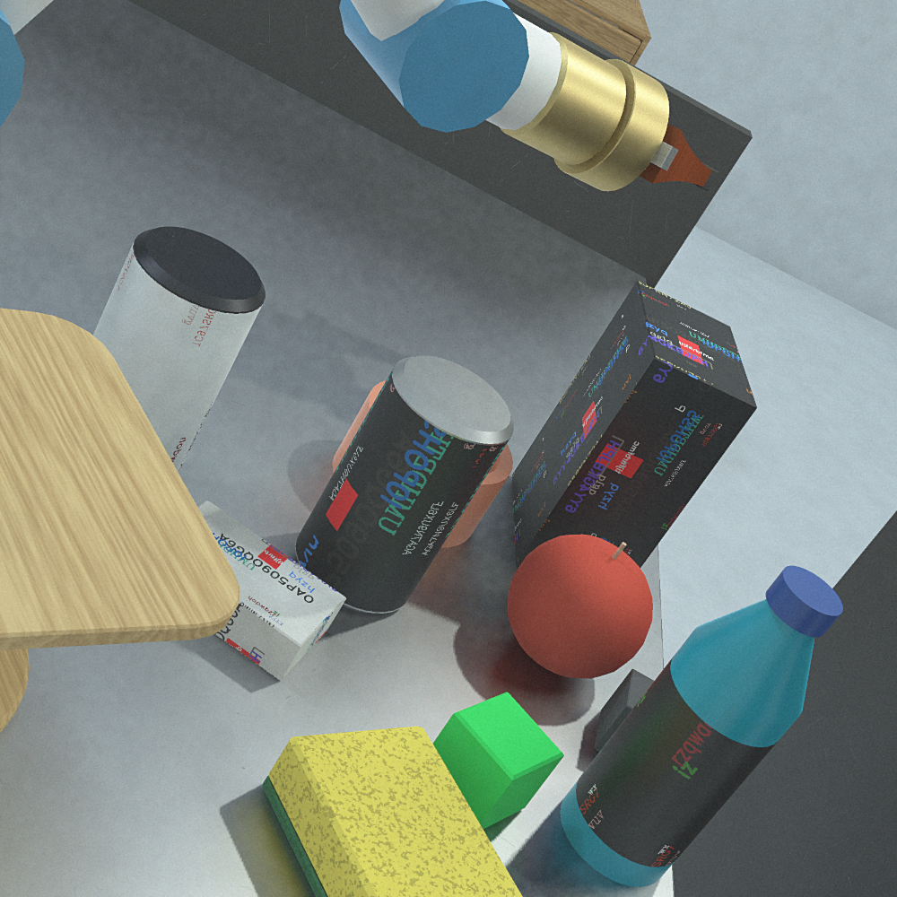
[INFO] deeper object, the can near (x=179, y=326) vs the box near (x=634, y=429): the box
[INFO] camera range to the surface at (x=705, y=831): 59.8 inches
[INFO] the surface at (x=397, y=474) depth: 27.4 inches
[INFO] range to the surface at (x=649, y=751): 25.5 inches
[INFO] foreground pick, the surface at (x=198, y=478) vs the bottle near (x=699, y=732): the bottle near (x=699, y=732)
[INFO] the can near (x=179, y=326) to the box near (x=634, y=429) straight line: 10.4 inches
[INFO] the surface at (x=66, y=550) vs the surface at (x=98, y=404) farther: the surface at (x=98, y=404)
[INFO] camera range to the surface at (x=299, y=753): 23.5 inches
